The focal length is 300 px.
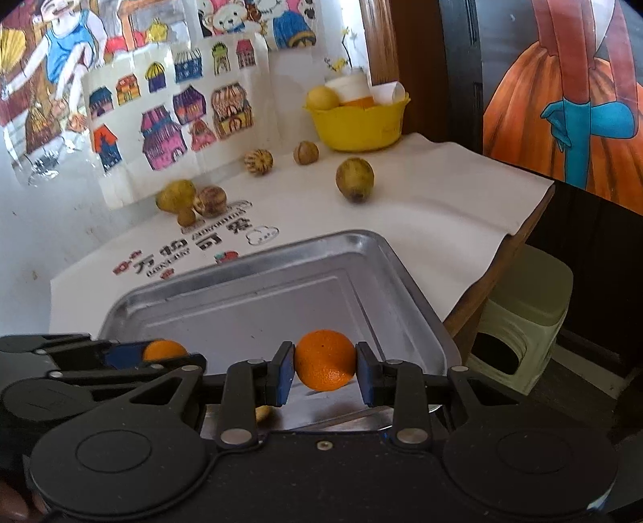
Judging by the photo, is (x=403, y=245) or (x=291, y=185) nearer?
(x=403, y=245)

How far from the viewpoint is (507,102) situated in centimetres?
54.7

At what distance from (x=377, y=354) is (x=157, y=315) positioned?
223 millimetres

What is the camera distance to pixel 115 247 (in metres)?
0.42

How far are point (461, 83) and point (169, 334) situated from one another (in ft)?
2.71

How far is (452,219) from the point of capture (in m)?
0.32

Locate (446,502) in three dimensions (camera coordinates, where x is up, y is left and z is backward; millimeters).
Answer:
(-38, -20, -37)

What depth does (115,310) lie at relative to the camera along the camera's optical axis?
27.3 cm

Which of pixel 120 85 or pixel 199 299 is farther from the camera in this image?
pixel 120 85

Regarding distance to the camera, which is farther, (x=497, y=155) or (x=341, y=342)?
(x=497, y=155)

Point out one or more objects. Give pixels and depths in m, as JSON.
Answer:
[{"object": "yellow bowl", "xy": [358, 125], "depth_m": 0.477}]

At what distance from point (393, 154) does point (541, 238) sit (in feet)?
1.74

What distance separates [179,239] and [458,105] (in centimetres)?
74.3

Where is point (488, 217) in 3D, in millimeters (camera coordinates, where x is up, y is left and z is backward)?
(73, -198, -322)

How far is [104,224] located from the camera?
427 millimetres

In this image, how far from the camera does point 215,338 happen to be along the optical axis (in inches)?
9.54

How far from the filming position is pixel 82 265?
397 mm

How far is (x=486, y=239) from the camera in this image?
28.0 cm
